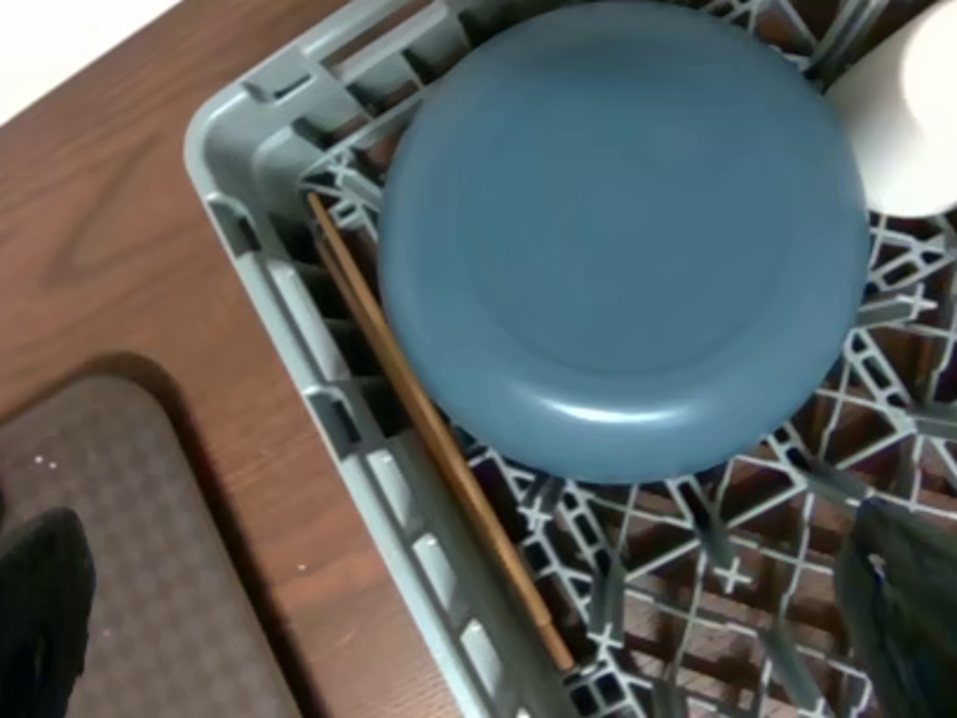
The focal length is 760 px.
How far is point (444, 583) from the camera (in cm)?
30.6
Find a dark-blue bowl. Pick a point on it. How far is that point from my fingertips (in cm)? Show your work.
Where the fingertips would meet: pixel (451, 572), depth ≈ 9.5 cm
Dark-blue bowl: pixel (625, 214), depth ≈ 27.2 cm
Ahead = object depth - fingertip depth = 27.2 - 9.5 = 17.7 cm
Right of the fingertips ≈ 6.2 cm
Down from the fingertips ≈ -6.3 cm
Distance = √(ahead² + right² + down²) = √(17.7² + 6.2² + (-6.3)²) = 19.8 cm
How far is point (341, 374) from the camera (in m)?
0.339
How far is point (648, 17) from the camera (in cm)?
28.5
